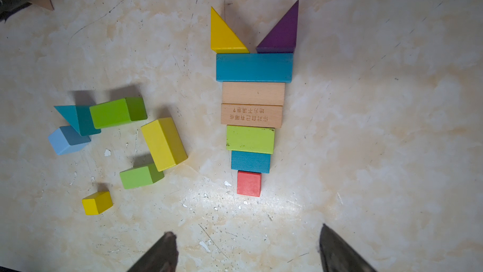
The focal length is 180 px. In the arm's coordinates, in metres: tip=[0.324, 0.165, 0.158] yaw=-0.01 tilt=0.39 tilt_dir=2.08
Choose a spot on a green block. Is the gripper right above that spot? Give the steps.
Green block: at (251, 139)
Where the gripper would land: (270, 169)
Error right in the image ≈ -0.023 m
Error up in the image ≈ 0.035 m
Image right, in the arm's axes = (cos(yaw), sin(yaw)) = (cos(-0.01), sin(-0.01)) = (1.000, -0.010)
Image up, in the arm's axes = (-sin(yaw), cos(yaw)) = (0.010, 1.000)
Move = error right * image right + error up * image up = -0.023 * (1.000, -0.010) + 0.035 * (0.010, 1.000) = (-0.023, 0.035) m
New position = tip + move = (0.324, 0.165) + (-0.023, 0.035) = (0.301, 0.200) m
Length of the move = sqrt((-0.023)^2 + 0.035^2) = 0.042 m
Lined up (within 0.02 m)? 0.042 >= 0.02, so no
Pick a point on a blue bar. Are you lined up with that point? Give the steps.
Blue bar: at (246, 161)
Where the gripper would land: (270, 169)
Error right in the image ≈ -0.030 m
Error up in the image ≈ 0.008 m
Image right, in the arm's axes = (cos(yaw), sin(yaw)) = (cos(-0.01), sin(-0.01)) = (1.000, -0.010)
Image up, in the arm's axes = (-sin(yaw), cos(yaw)) = (0.010, 1.000)
Move = error right * image right + error up * image up = -0.030 * (1.000, -0.010) + 0.008 * (0.010, 1.000) = (-0.030, 0.008) m
New position = tip + move = (0.324, 0.165) + (-0.030, 0.008) = (0.294, 0.173) m
Length of the move = sqrt((-0.030)^2 + 0.008^2) = 0.031 m
Lined up (within 0.02 m)? 0.031 >= 0.02, so no
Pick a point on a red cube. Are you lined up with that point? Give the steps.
Red cube: at (248, 179)
Where the gripper would land: (270, 169)
Error right in the image ≈ -0.028 m
Error up in the image ≈ -0.014 m
Image right, in the arm's axes = (cos(yaw), sin(yaw)) = (cos(-0.01), sin(-0.01)) = (1.000, -0.010)
Image up, in the arm's axes = (-sin(yaw), cos(yaw)) = (0.010, 1.000)
Move = error right * image right + error up * image up = -0.028 * (1.000, -0.010) + (-0.014) * (0.010, 1.000) = (-0.028, -0.014) m
New position = tip + move = (0.324, 0.165) + (-0.028, -0.014) = (0.296, 0.151) m
Length of the move = sqrt((-0.028)^2 + (-0.014)^2) = 0.031 m
Lined up (within 0.02 m)? 0.031 >= 0.02, so no
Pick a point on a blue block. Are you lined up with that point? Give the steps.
Blue block: at (271, 66)
Where the gripper would land: (270, 169)
Error right in the image ≈ -0.001 m
Error up in the image ≈ 0.113 m
Image right, in the arm's axes = (cos(yaw), sin(yaw)) = (cos(-0.01), sin(-0.01)) = (1.000, -0.010)
Image up, in the arm's axes = (-sin(yaw), cos(yaw)) = (0.010, 1.000)
Move = error right * image right + error up * image up = -0.001 * (1.000, -0.010) + 0.113 * (0.010, 1.000) = (0.000, 0.113) m
New position = tip + move = (0.324, 0.165) + (0.000, 0.113) = (0.324, 0.278) m
Length of the move = sqrt(0.000^2 + 0.113^2) = 0.113 m
Lined up (within 0.02 m)? 0.113 >= 0.02, so no
